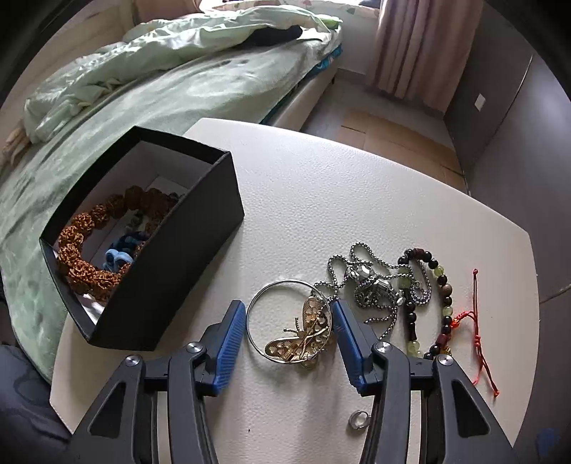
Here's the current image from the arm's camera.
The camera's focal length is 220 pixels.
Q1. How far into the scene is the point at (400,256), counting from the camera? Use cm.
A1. 14.1 cm

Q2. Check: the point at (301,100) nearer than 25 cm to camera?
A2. no

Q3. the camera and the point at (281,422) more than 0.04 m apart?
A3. yes

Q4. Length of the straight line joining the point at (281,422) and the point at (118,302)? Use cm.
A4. 10.4 cm

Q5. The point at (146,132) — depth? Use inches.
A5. 4.7 in

